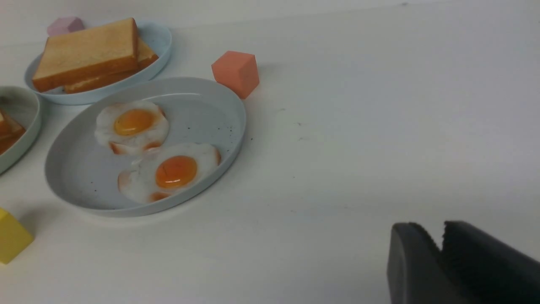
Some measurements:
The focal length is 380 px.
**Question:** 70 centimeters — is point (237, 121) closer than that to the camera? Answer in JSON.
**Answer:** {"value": true}

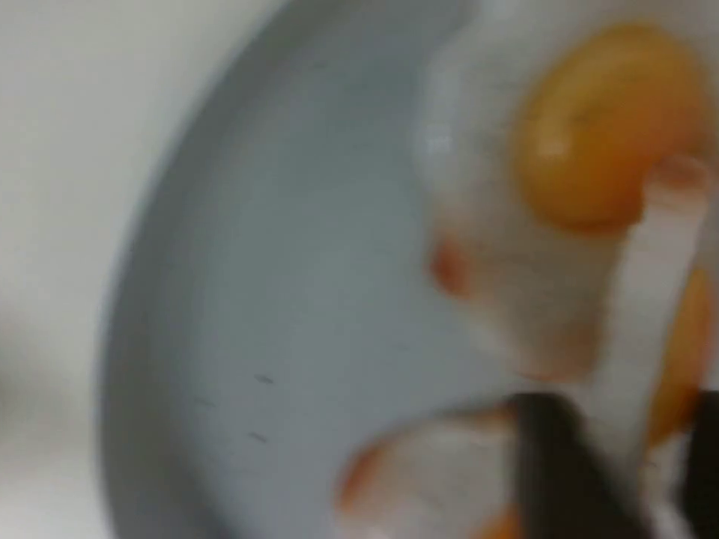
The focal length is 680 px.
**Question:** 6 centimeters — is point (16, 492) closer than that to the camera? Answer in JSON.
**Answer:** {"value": false}

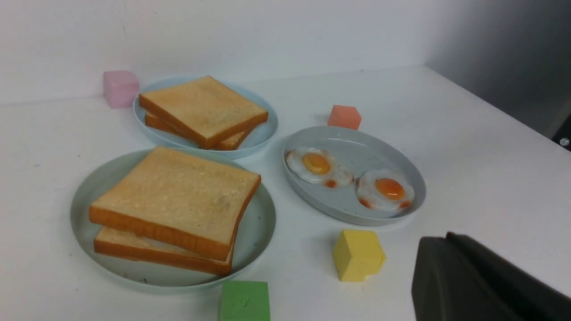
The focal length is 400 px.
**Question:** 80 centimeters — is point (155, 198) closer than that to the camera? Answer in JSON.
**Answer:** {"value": true}

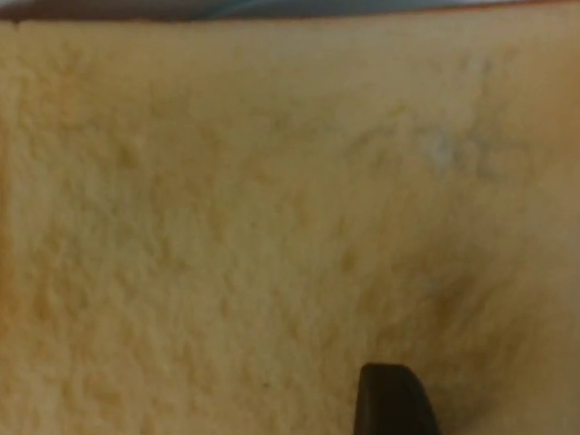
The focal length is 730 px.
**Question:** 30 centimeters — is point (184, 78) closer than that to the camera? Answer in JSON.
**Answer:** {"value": true}

